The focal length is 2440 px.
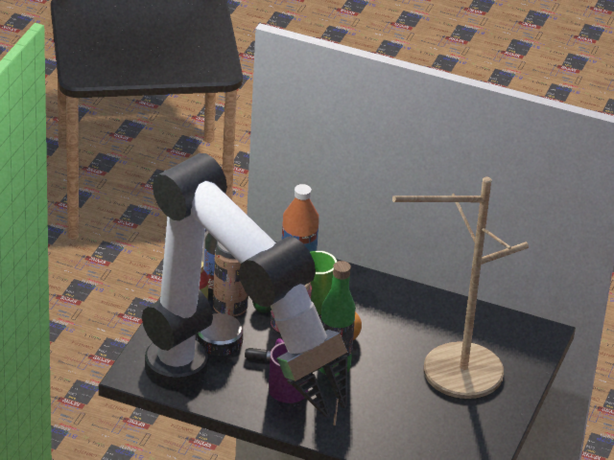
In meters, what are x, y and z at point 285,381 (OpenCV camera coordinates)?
(-0.038, 0.267, 4.286)

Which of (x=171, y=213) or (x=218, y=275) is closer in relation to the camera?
(x=171, y=213)

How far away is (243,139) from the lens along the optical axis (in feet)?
21.059

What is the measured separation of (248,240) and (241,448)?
1443 mm

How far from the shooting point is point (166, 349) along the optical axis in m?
4.277

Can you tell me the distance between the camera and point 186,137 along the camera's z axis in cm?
641.2

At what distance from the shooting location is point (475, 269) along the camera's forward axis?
4.245 metres

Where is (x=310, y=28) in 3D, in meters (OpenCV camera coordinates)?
(0.009, -0.566, 6.848)

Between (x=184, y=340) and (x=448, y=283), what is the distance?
765 mm

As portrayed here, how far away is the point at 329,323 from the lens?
14.126ft

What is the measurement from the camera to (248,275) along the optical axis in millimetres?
3970

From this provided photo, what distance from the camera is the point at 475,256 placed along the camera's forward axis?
4229mm

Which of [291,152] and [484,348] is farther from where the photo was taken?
[291,152]

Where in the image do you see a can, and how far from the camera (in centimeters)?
[222, 335], 439.5 centimeters

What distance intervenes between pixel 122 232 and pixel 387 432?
194.4 centimetres

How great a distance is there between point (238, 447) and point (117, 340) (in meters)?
0.549

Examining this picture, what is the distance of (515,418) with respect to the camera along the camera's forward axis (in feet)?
14.161

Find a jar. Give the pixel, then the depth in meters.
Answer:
(227, 285), 4.437 meters
